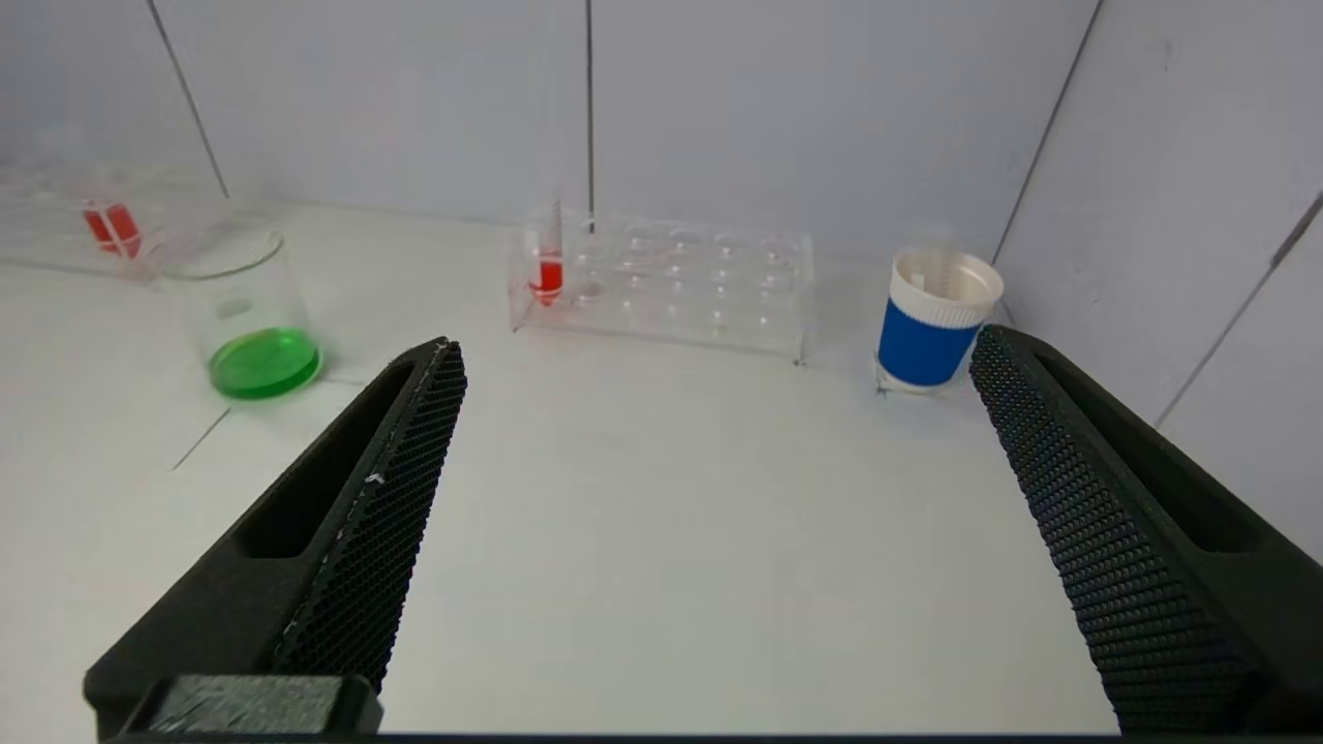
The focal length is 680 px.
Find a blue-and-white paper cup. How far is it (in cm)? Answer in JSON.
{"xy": [944, 298], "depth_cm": 48.6}
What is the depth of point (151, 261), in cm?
58.2
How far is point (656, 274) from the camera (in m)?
0.59
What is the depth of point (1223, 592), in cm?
7.1
